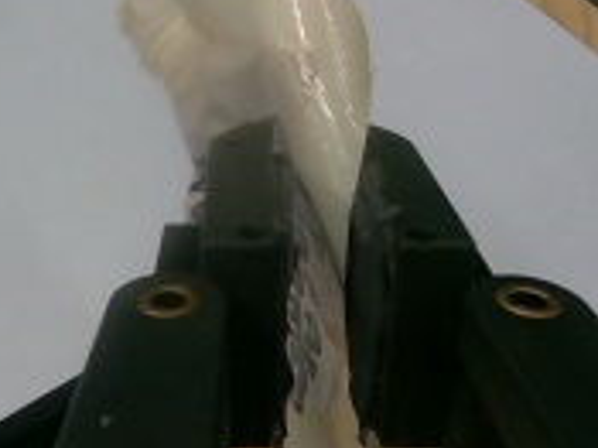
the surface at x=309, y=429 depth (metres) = 0.100
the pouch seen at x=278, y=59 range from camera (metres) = 0.103
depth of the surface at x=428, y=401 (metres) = 0.084
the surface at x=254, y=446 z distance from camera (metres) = 0.084
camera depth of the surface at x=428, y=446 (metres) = 0.087
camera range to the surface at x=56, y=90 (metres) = 0.333
